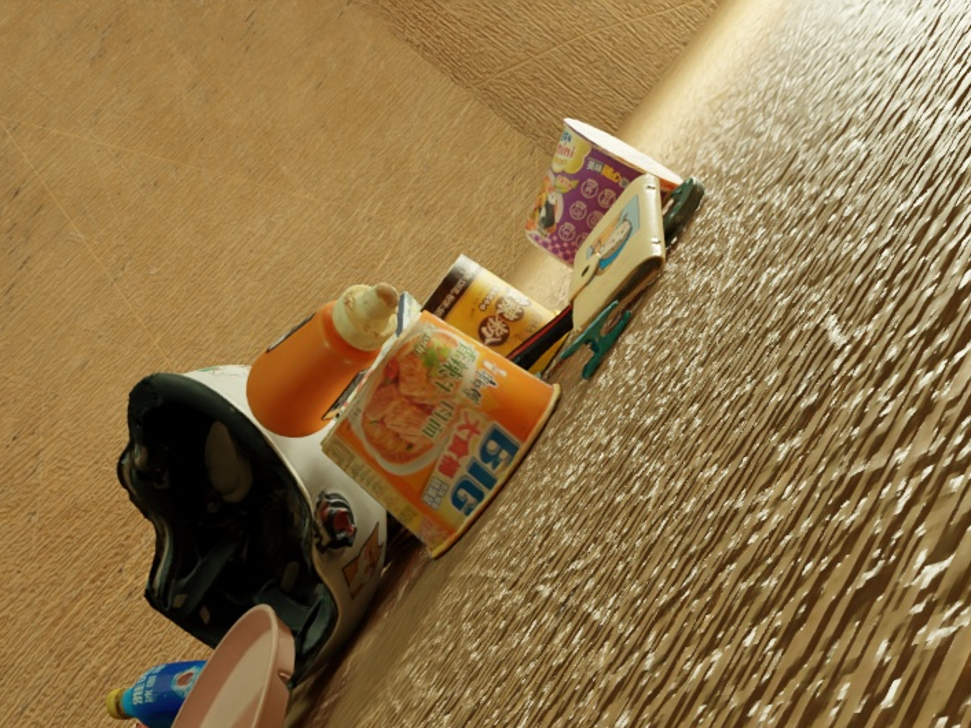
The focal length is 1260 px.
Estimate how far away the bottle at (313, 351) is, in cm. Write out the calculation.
Edge pixels: (259, 423), (395, 288)
Physical size: about 12.7 cm
Size in pixels = sqrt((395 - 259)^2 + (423 - 288)^2) = 192 px
Distance = focal length * physical size / size in pixels = 1260 * 12.7 / 192 = 83.3 cm
